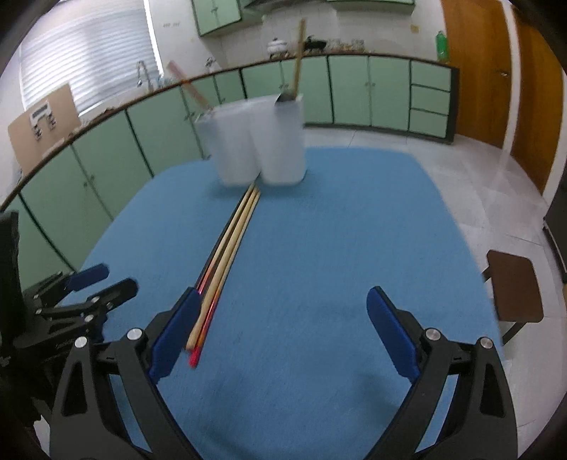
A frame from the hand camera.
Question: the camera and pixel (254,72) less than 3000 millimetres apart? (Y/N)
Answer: Y.

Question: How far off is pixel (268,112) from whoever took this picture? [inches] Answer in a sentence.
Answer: Seen from the camera, pixel (268,112) lies at a depth of 9.3 inches.

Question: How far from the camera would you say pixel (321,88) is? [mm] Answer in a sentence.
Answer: The distance between the lens and pixel (321,88) is 1663 millimetres.

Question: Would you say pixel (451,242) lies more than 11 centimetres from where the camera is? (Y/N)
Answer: Y.

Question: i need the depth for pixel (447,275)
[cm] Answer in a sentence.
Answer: The distance from the camera to pixel (447,275) is 16.4 centimetres.

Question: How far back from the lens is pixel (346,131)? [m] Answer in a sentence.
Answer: In this image, the depth of pixel (346,131) is roughly 1.831 metres.

